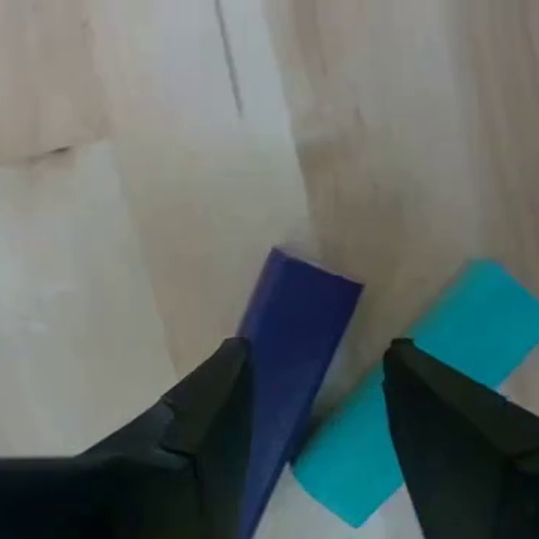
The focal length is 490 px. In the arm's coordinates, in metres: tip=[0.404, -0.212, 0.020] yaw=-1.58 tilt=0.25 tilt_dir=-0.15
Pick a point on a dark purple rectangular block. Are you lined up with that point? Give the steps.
Dark purple rectangular block: pixel (303, 304)
Where the gripper would land: (314, 346)
Error right in the picture ~ -0.003 m
Error up in the picture ~ 0.011 m
Picture right, in the arm's axes = (cos(yaw), sin(yaw)) = (cos(-1.58), sin(-1.58)) = (-0.009, -1.000)
Picture up, in the arm's axes = (-sin(yaw), cos(yaw)) = (1.000, -0.009)
Move = error right * picture right + error up * picture up = -0.003 * (-0.009, -1.000) + 0.011 * (1.000, -0.009) = (0.011, 0.003) m
Goal = tip + move = (0.404, -0.212) + (0.011, 0.003) = (0.415, -0.209) m
Distance to move = sqrt(0.011**2 + 0.003**2) = 0.011 m
Lined up (within 0.02 m)? 0.011 < 0.02, so yes
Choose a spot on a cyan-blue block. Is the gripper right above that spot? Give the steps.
Cyan-blue block: pixel (485, 324)
Where the gripper would land: (314, 346)
Error right in the picture ~ 0.043 m
Error up in the picture ~ 0.005 m
Picture right, in the arm's axes = (cos(yaw), sin(yaw)) = (cos(-1.58), sin(-1.58)) = (-0.009, -1.000)
Picture up, in the arm's axes = (-sin(yaw), cos(yaw)) = (1.000, -0.009)
Move = error right * picture right + error up * picture up = 0.043 * (-0.009, -1.000) + 0.005 * (1.000, -0.009) = (0.005, -0.043) m
Goal = tip + move = (0.404, -0.212) + (0.005, -0.043) = (0.409, -0.255) m
Distance to move = sqrt(0.005**2 + (-0.043)**2) = 0.043 m
Lined up (within 0.02 m)? 0.043 >= 0.02, so no
